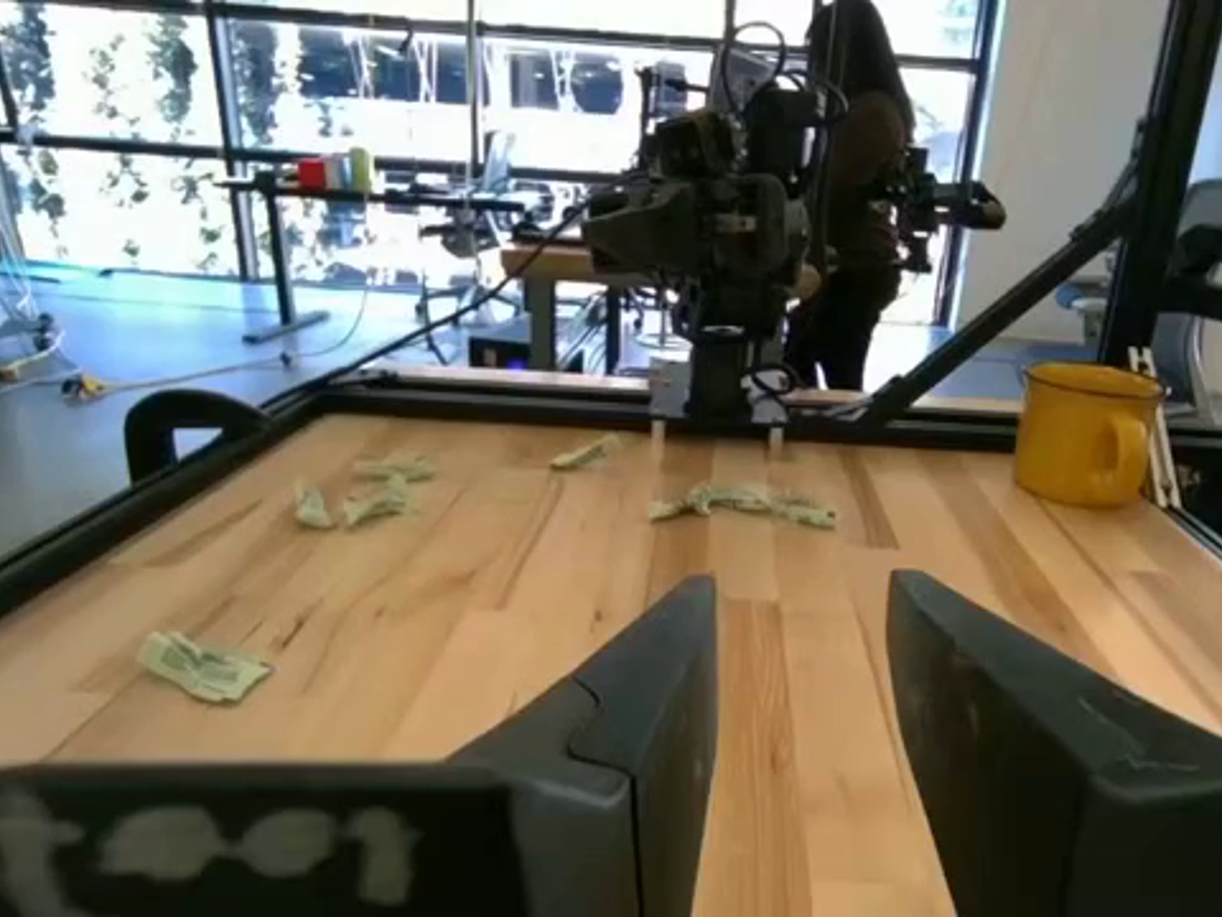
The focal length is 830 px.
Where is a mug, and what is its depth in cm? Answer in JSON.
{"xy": [1085, 429], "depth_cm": 63.4}
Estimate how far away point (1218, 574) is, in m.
0.56
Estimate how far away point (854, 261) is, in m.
2.12
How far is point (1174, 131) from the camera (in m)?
0.72
